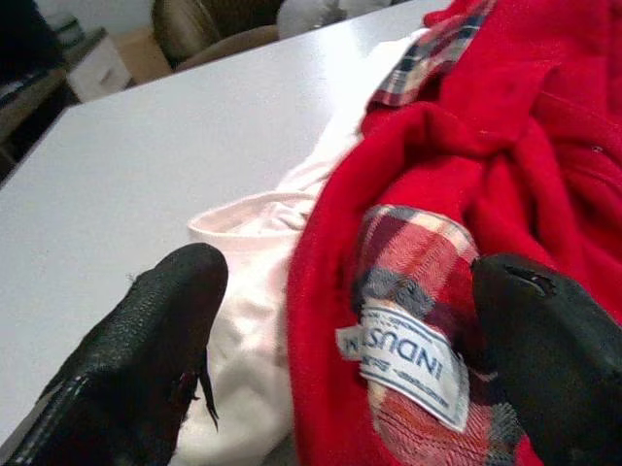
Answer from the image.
how far is the white cloth at pixel (261, 290) from the point at (311, 341) in real life
[cm] Round it. Write numbers in words.
five centimetres
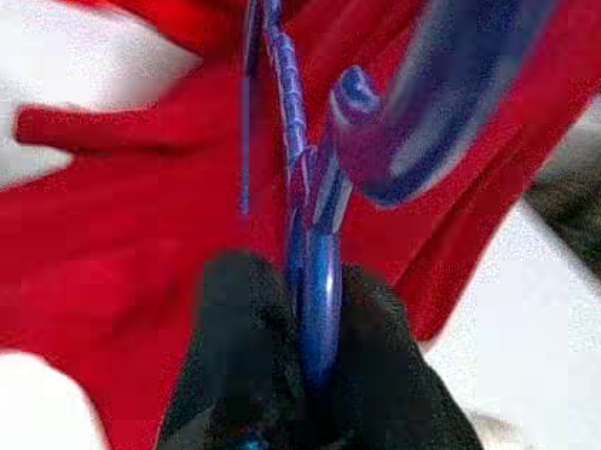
how far is the point at (24, 13) from the point at (309, 332) in real life
[cm] Round it. Write numbers in words.
forty-nine centimetres
